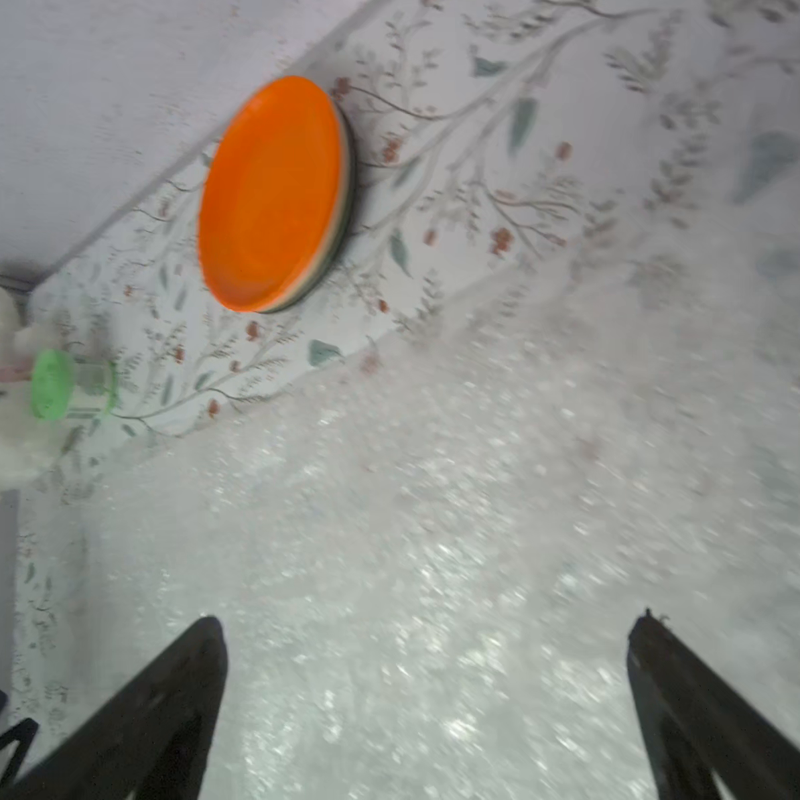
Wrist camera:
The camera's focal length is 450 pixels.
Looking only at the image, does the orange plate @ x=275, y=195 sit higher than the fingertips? yes
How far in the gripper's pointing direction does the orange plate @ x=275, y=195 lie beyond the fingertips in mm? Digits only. 299
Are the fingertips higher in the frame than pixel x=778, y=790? yes
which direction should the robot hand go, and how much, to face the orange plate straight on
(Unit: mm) 117 left, 60 up
